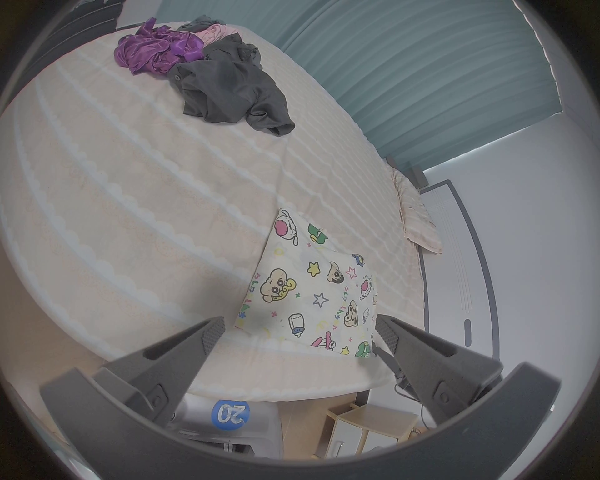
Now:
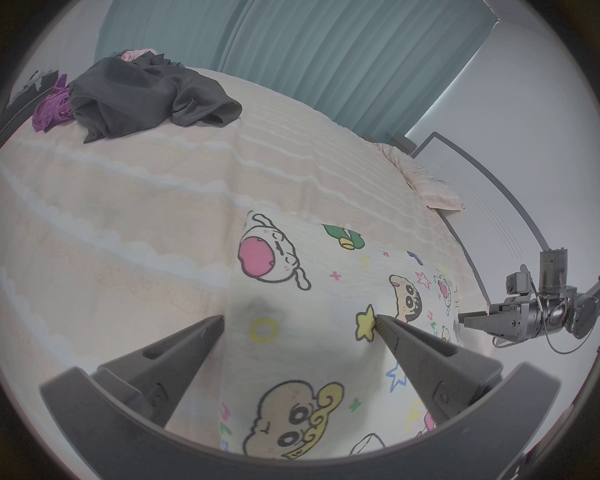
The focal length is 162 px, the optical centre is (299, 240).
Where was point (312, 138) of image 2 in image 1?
[335, 157]
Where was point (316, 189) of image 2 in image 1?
[319, 202]
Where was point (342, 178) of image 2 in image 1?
[340, 198]
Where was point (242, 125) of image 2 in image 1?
[290, 138]
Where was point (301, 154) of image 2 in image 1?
[320, 173]
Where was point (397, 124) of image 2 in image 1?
[421, 158]
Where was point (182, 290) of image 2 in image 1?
[250, 232]
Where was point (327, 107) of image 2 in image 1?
[365, 119]
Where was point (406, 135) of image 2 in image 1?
[424, 171]
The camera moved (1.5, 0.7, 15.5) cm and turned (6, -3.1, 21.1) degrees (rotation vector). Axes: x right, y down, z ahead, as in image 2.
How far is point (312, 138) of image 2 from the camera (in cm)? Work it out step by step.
In image 1: (335, 157)
Lens distortion: too large to triangulate
Depth ≈ 38.6 cm
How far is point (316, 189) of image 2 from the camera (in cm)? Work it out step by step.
In image 1: (319, 202)
Lens distortion: small
With the camera's turn undone = (319, 202) rotated by (-6, 3.1, -21.1) degrees = (315, 213)
Shift in y = 213 - 189 = 24 px
Pixels from centre = 213 - 240 = -27 px
Depth = (focal length * move down - pixels from centre * move ahead) / shift = (162 * 0.7 - (-27) * 15.5) / 24 = (113.4 - (-418.5)) / 24 = 531.9 / 24 = 22.2 cm
